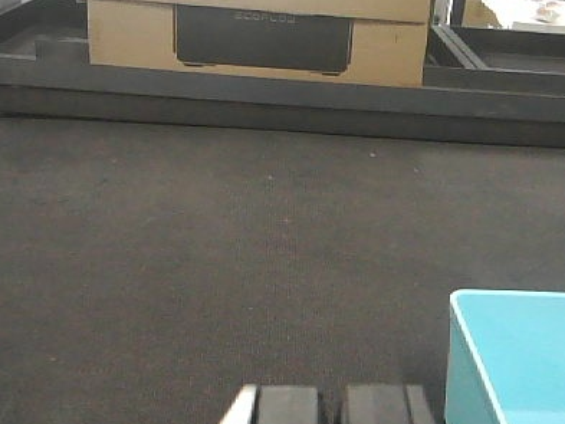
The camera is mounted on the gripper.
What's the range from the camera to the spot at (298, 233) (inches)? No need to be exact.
29 inches.
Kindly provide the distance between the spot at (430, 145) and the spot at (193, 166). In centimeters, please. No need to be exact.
34 centimeters.
